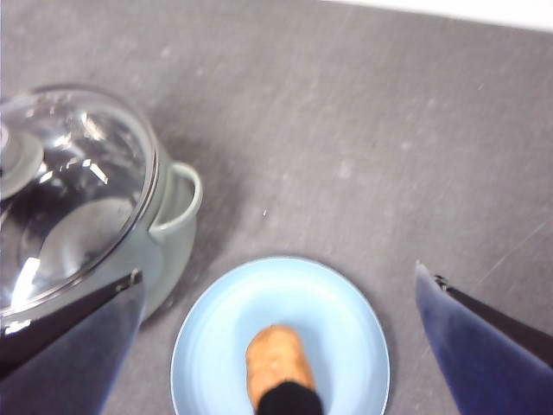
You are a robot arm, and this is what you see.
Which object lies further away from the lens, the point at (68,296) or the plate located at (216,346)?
The plate located at (216,346)
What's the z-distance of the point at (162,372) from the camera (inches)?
Approx. 15.1 inches
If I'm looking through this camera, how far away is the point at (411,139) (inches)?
Approx. 19.8 inches
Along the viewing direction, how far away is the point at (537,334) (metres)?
Approx. 0.092 metres
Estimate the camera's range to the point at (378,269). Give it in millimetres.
Approx. 420 millimetres
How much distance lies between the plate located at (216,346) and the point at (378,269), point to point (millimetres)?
Approx. 186 millimetres
